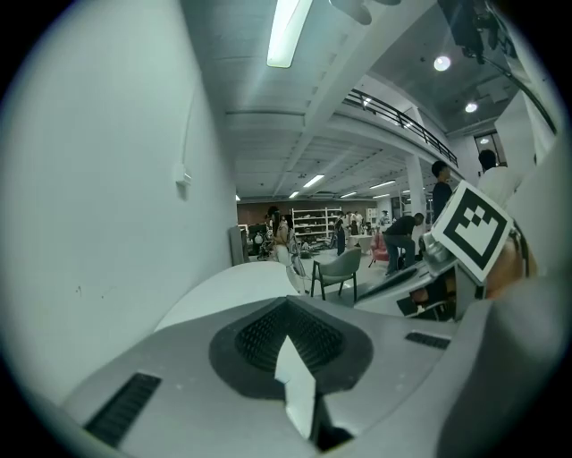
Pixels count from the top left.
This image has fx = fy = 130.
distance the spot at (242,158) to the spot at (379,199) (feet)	17.1
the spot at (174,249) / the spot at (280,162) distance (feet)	10.4
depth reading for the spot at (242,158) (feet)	8.9
